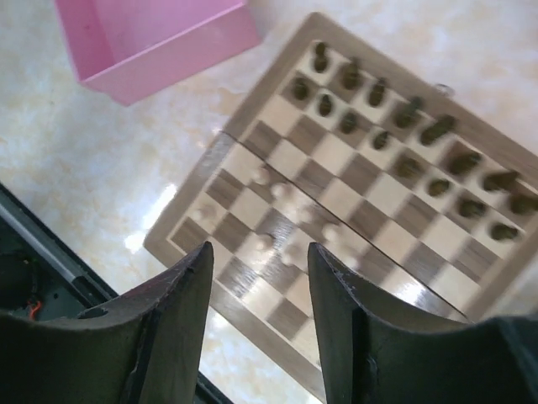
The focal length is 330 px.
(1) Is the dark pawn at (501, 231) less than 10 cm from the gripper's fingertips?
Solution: No.
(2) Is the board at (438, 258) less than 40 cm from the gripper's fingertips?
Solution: Yes.
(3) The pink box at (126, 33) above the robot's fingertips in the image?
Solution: Yes.
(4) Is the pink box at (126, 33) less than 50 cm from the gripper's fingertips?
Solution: Yes.
